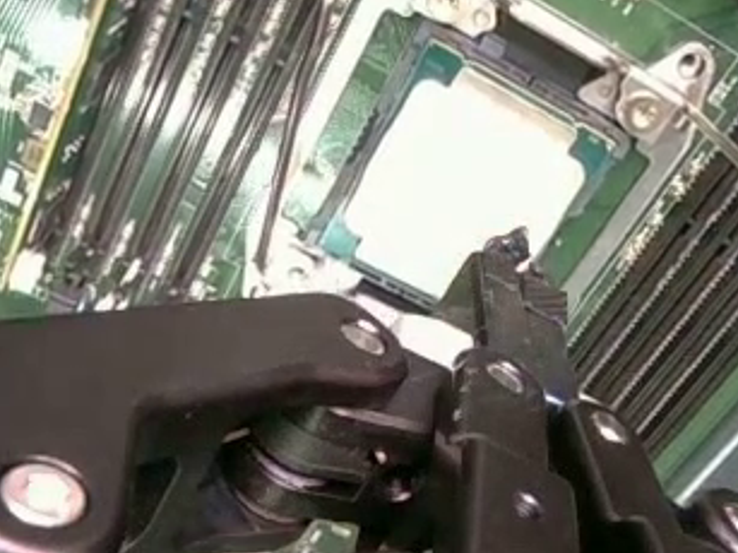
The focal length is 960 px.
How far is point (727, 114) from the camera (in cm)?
20.2
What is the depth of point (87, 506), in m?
0.07
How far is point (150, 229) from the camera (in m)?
0.22
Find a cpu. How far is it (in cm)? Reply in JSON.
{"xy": [455, 179], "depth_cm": 20.4}
